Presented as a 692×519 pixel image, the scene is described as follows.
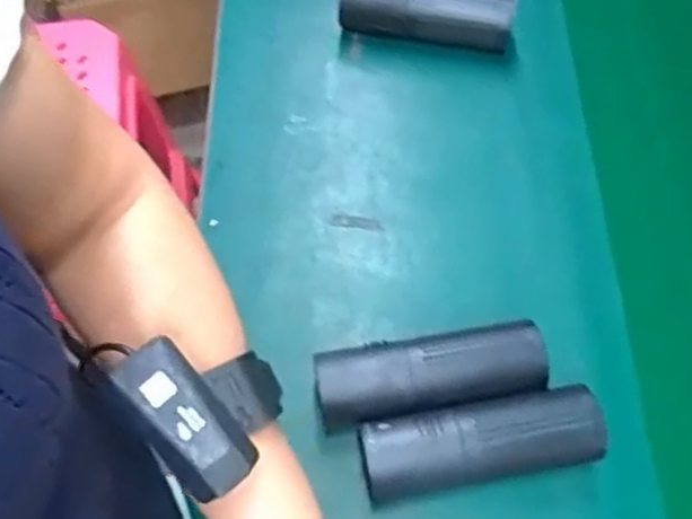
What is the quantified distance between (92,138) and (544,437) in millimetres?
353

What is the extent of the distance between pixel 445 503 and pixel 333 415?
0.10 meters

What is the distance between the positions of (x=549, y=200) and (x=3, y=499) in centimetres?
52.8

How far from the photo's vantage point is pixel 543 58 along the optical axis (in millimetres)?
718

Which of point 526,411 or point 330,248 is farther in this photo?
point 330,248

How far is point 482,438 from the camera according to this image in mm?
504

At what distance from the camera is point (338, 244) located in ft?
2.07

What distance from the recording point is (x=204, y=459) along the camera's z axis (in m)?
0.31

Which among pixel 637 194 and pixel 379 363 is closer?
pixel 379 363

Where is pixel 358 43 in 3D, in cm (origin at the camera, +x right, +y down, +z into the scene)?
(1.2, -21.4, 74.3)

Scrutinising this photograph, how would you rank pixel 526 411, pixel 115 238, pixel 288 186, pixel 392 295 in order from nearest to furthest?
pixel 115 238
pixel 526 411
pixel 392 295
pixel 288 186

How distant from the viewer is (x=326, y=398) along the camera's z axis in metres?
0.53

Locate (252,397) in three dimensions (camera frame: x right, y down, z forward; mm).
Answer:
(-45, 67, 360)

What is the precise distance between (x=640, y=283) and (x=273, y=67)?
441 mm

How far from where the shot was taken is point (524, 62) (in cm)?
71.7

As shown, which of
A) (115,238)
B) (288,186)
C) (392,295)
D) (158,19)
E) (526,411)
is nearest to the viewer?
(115,238)

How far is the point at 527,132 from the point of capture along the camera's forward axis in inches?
26.47

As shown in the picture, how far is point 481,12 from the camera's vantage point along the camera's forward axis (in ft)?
2.29

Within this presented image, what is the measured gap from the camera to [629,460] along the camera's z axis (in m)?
0.53

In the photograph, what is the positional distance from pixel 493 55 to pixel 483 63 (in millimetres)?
12

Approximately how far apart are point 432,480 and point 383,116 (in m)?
0.34

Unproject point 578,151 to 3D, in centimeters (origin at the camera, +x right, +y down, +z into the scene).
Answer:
(20.2, -9.4, 65.5)

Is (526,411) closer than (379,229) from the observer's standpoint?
Yes
